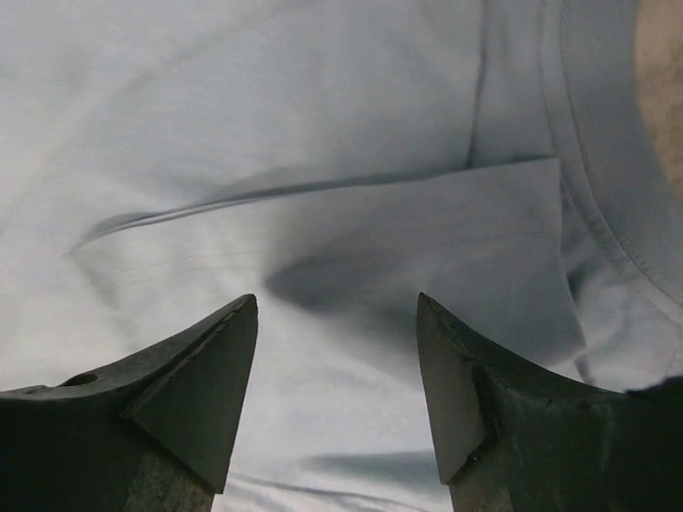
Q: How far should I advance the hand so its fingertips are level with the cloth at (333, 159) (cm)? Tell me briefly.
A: 4.4 cm ahead.
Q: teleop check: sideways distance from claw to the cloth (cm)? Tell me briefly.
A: 0.1 cm to the left.
